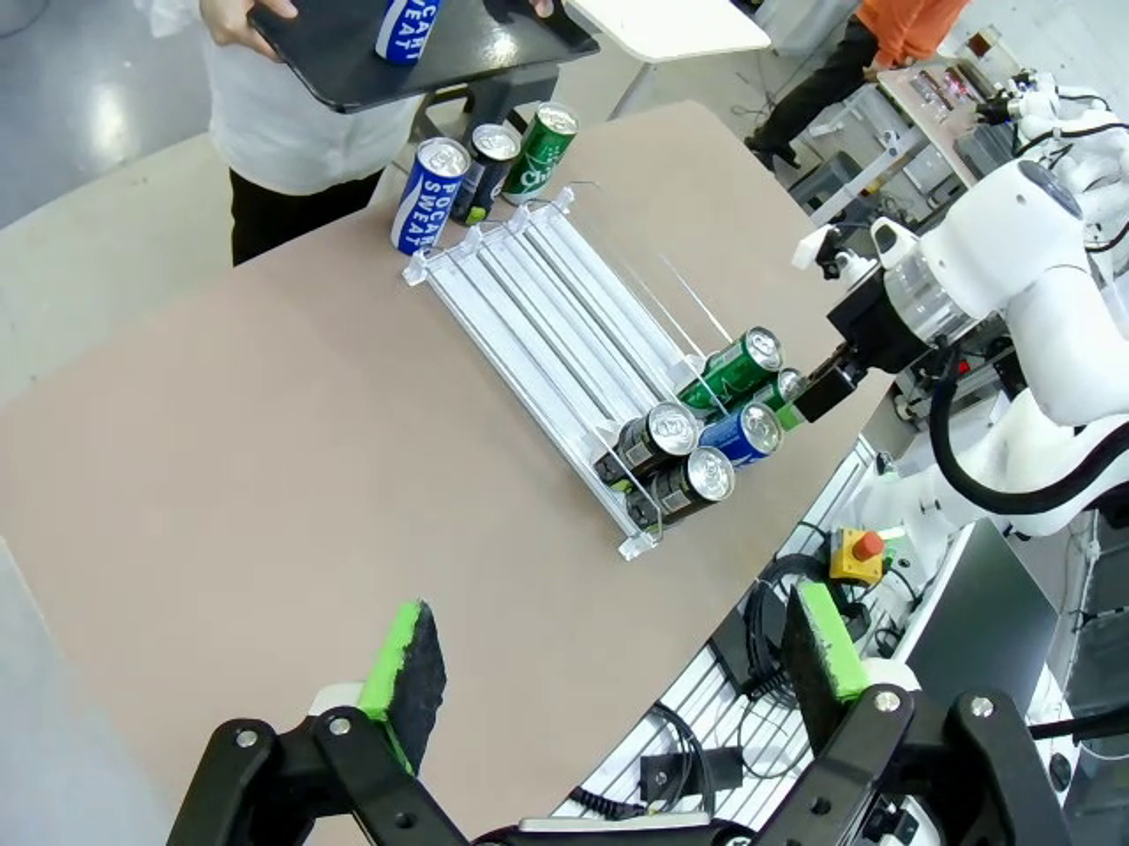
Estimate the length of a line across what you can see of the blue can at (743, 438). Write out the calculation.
True size: about 5.0 cm
Opposite edges: (729, 414), (756, 460)
Size in pixels = sqrt((756 - 729)^2 + (460 - 414)^2) = 53 px
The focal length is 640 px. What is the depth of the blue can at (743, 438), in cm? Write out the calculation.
Distance from the camera = focal length * true size / size in pixels = 640 * 5.0 / 53 = 60.4 cm
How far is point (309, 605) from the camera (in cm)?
49.6
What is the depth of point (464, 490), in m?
0.592
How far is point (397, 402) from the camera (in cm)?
59.5
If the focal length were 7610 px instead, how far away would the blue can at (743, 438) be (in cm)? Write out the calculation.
Distance from the camera = focal length * true size / size in pixels = 7610 * 5.0 / 53 = 717.9 cm
